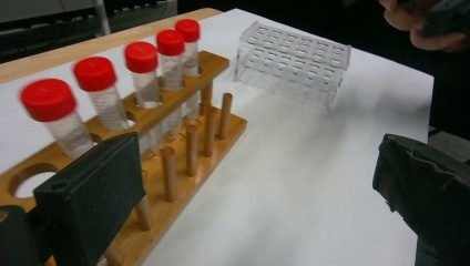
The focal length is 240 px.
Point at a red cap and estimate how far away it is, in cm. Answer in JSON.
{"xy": [48, 99], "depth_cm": 10.8}
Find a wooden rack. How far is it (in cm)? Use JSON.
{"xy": [135, 241], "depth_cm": 17.7}
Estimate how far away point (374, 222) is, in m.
0.230
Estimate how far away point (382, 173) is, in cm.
8.1
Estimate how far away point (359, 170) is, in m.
0.278
